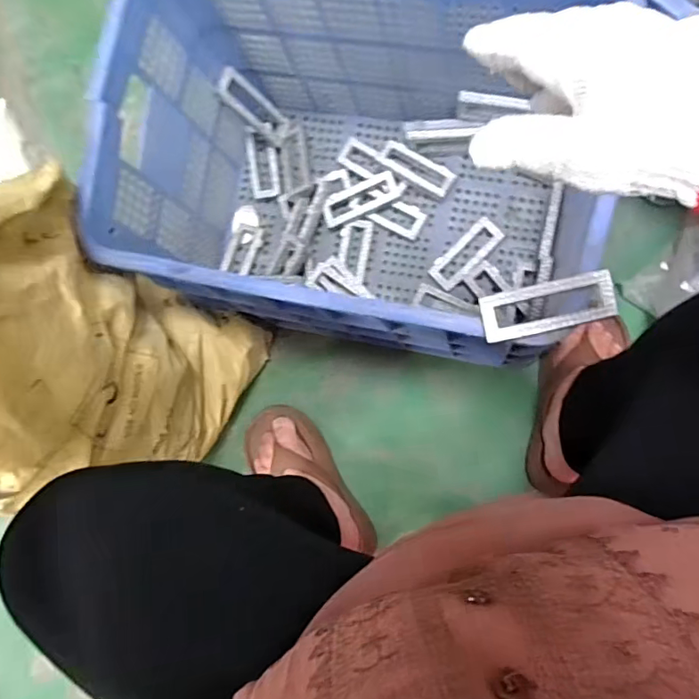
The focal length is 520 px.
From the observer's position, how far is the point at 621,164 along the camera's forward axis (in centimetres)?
24.6

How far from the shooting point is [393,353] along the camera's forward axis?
784 millimetres

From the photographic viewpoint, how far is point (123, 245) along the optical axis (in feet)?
2.08

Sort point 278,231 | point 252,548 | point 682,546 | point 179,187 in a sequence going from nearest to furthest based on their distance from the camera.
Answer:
point 682,546 < point 252,548 < point 179,187 < point 278,231

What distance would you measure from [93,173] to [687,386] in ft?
1.95

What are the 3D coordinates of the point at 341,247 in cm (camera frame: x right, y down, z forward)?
(-0.8, -14.7, 79.9)

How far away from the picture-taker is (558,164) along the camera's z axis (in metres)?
0.27

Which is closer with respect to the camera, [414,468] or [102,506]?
[102,506]

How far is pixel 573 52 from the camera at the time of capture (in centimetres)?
26.4

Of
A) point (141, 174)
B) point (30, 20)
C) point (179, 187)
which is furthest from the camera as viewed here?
point (30, 20)

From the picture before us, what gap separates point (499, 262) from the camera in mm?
737

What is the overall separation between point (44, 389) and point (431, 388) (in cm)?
50.0

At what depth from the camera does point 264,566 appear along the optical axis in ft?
1.38

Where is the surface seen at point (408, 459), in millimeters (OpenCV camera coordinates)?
(93, 173, 784)

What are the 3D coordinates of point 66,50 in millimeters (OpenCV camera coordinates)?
(-473, -500, 997)

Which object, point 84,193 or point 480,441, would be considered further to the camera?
point 480,441

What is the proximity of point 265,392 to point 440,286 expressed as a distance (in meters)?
0.31

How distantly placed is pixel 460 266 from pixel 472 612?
61.4 centimetres

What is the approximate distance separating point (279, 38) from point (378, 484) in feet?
2.00

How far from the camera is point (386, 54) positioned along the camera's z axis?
672 mm

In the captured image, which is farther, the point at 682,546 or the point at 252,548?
the point at 252,548

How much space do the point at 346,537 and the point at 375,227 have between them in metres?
0.45

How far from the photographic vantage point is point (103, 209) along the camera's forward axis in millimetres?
608
